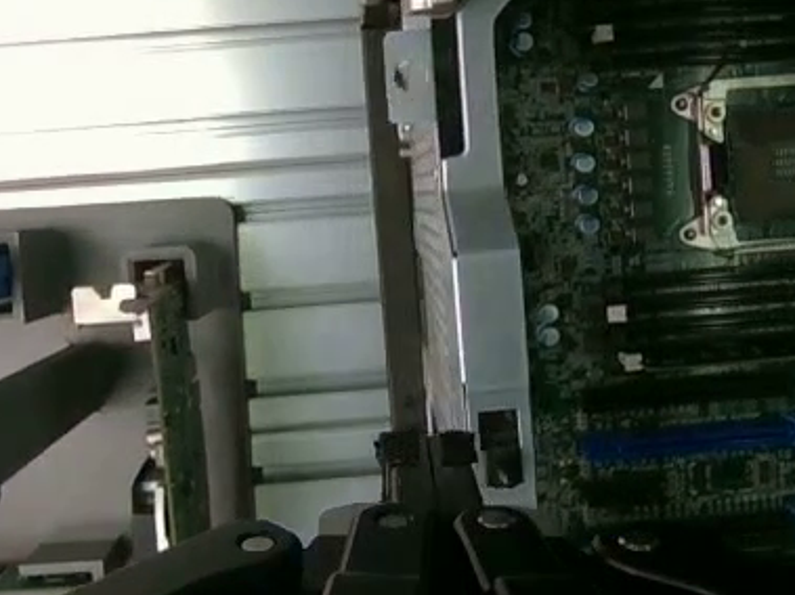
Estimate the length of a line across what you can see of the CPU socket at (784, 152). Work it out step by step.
Real size ≈ 7.4 cm
Endpoints: (780, 77), (791, 248)
Apparent size = √((791 - 780)² + (248 - 77)²) = 171 px
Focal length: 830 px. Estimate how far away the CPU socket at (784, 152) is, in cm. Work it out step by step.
Depth = focal length · real size / apparent size = 830 · 7.4 / 171 = 35.9 cm
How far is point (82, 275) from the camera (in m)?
0.366
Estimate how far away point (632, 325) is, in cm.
35.1
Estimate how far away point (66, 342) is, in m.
0.366
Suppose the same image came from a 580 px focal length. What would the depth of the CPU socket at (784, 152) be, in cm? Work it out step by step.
Depth = focal length · real size / apparent size = 580 · 7.4 / 171 = 25.1 cm
